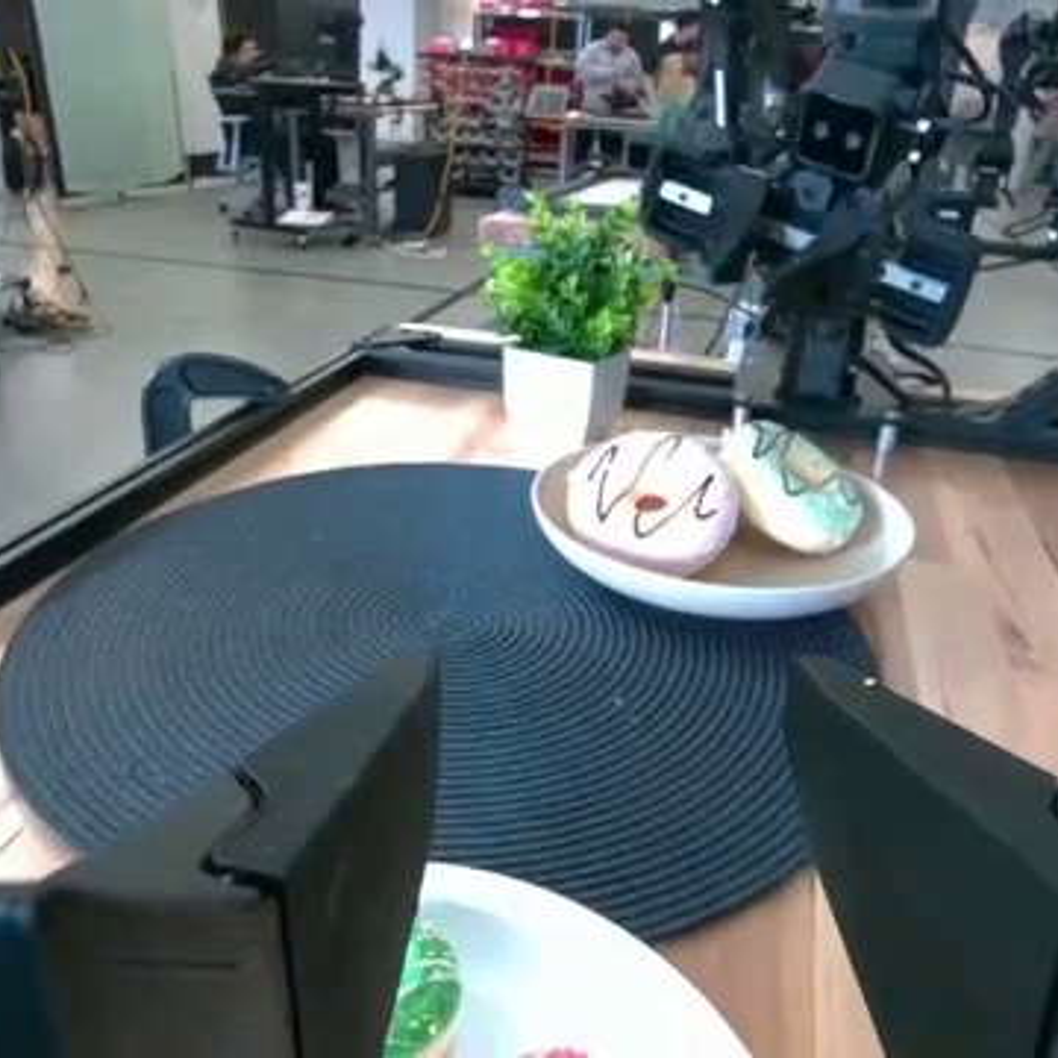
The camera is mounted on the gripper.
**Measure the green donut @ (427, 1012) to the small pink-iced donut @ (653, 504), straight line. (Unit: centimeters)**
29.6 cm

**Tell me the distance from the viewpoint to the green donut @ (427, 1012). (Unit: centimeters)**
23.9 cm

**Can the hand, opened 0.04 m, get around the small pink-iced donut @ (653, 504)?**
Nope

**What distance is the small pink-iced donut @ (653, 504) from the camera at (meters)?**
0.487 m

